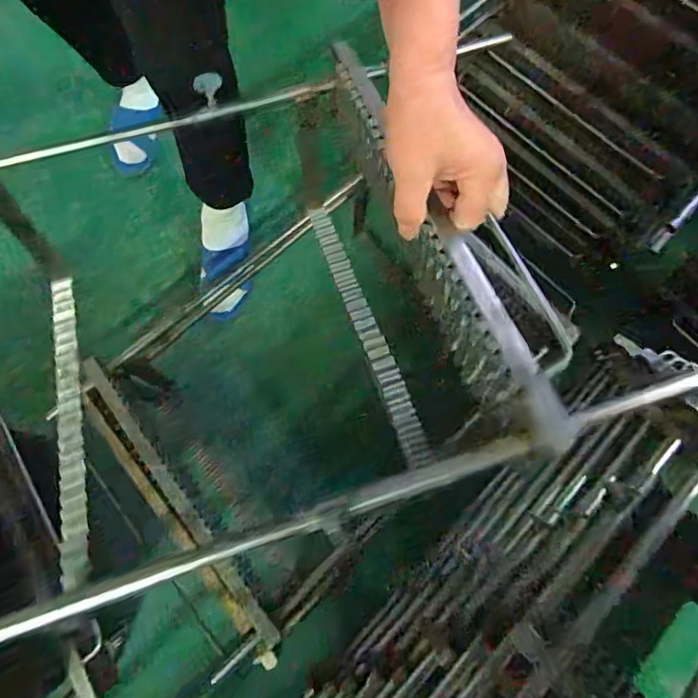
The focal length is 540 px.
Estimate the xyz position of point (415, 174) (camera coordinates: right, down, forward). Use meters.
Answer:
(0.049, -0.128, 0.379)

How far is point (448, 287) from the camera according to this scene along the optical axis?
0.40m

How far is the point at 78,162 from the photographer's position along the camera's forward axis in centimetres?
102.9

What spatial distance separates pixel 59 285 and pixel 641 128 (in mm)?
812

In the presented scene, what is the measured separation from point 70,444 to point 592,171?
2.558 ft

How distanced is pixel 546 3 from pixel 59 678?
1.11m

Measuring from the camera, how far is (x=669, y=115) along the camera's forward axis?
71.9 cm

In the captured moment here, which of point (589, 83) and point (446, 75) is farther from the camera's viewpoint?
point (589, 83)

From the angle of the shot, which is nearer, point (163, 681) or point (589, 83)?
point (589, 83)

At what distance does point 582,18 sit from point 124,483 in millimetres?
924

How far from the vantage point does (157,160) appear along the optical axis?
1.09 metres

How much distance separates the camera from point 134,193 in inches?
42.81

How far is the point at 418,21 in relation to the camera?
0.33 meters

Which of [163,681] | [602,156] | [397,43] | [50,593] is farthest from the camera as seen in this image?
[163,681]

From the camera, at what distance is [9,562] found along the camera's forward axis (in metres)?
0.67

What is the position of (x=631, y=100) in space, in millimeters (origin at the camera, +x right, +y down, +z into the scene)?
(409, -361, 746)

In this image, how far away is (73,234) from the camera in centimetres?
102.3

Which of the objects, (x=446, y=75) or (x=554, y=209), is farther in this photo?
(x=554, y=209)

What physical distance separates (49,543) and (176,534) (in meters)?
0.15

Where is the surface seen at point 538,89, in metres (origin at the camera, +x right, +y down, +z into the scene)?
(0.299, -0.410, 0.803)

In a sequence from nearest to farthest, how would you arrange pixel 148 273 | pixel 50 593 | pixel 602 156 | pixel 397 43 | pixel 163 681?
1. pixel 397 43
2. pixel 50 593
3. pixel 602 156
4. pixel 163 681
5. pixel 148 273

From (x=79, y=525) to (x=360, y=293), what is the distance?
0.36 meters

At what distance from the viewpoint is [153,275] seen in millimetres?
1095
